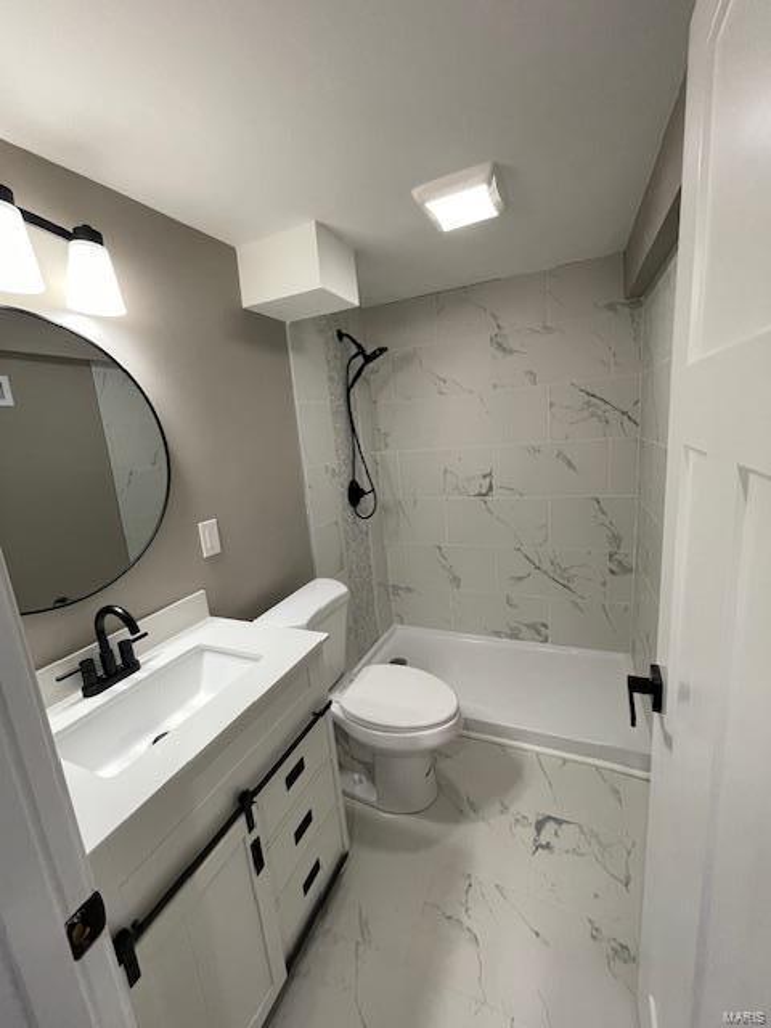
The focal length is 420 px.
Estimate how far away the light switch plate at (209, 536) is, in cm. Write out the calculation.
Endpoints: (207, 519), (212, 557)
Physical size: about 13.6 cm
Apparent size = sqrt((212 - 207)^2 + (557 - 519)^2) = 38 px
Distance = focal length * physical size / apparent size = 420 * 13.6 / 38 = 150.3 cm
